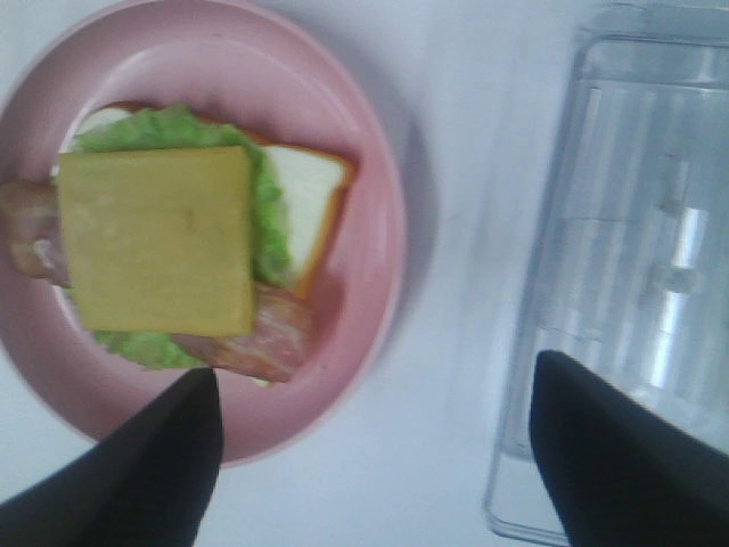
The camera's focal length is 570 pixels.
### Tell me the distance from the camera to pixel column 125, row 223.
About 0.247 m.

### Distance of pixel column 201, row 205 from the lens?
About 0.238 m.

### What's the depth of pixel column 320, row 111 in this frame?
About 0.245 m.

